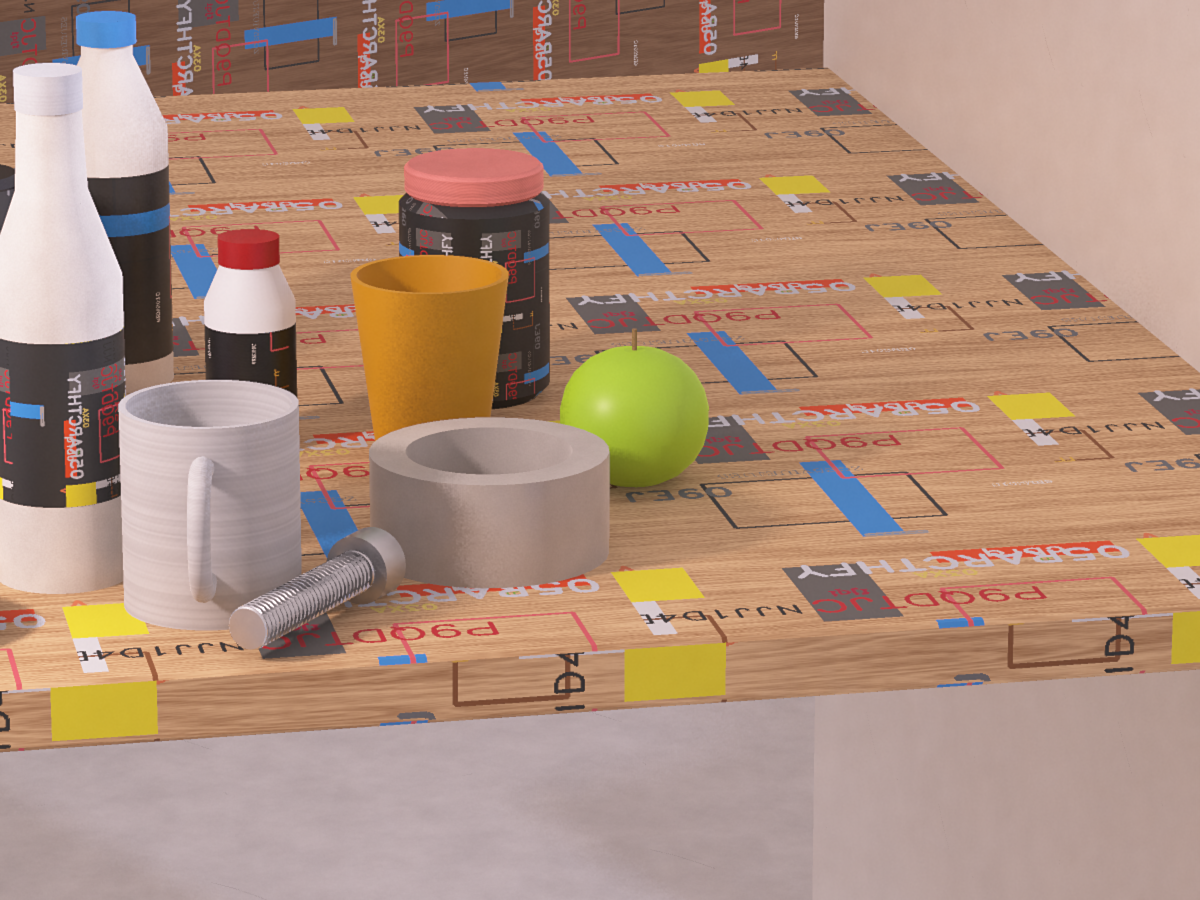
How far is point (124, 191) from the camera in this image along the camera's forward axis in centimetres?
247.0

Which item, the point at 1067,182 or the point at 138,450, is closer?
the point at 138,450

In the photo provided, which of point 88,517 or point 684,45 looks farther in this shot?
point 684,45

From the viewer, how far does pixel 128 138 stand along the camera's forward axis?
97.01 inches

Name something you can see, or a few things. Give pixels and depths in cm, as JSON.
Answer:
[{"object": "bottle", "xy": [58, 354], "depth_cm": 215.3}, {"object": "bolt", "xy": [323, 588], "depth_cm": 212.5}]

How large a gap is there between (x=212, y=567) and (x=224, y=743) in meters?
2.398

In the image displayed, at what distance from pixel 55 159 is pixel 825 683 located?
406 mm

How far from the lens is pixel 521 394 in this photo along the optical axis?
97.24 inches

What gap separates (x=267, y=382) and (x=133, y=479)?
0.254 metres

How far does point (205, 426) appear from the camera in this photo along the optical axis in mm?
2187

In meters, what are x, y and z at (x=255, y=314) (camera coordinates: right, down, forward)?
(-0.166, -0.065, 2.368)

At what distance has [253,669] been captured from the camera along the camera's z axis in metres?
2.086

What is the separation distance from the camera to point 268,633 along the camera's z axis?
2.086 meters

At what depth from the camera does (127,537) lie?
7.042ft

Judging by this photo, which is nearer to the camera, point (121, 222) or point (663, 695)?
point (663, 695)

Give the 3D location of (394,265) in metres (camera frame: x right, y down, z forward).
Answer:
(-0.101, -0.090, 2.406)

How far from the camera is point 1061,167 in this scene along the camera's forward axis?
2.757 meters

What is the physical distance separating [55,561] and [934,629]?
39.0 cm
